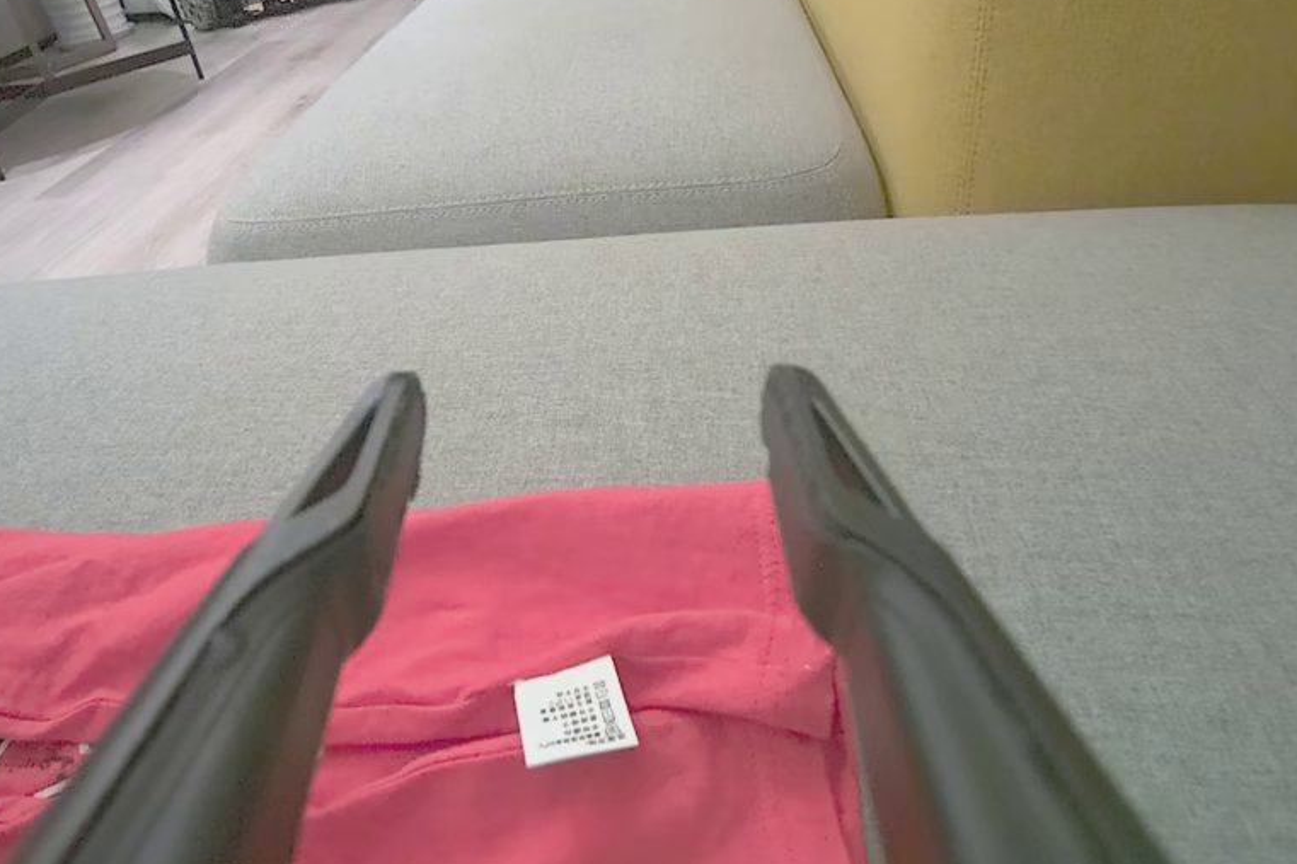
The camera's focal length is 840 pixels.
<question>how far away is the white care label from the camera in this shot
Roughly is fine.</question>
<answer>20cm</answer>
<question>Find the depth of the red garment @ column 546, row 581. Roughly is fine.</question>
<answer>25cm</answer>
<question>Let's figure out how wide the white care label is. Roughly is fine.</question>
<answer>3cm</answer>
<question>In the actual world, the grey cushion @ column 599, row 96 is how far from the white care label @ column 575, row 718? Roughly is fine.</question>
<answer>59cm</answer>
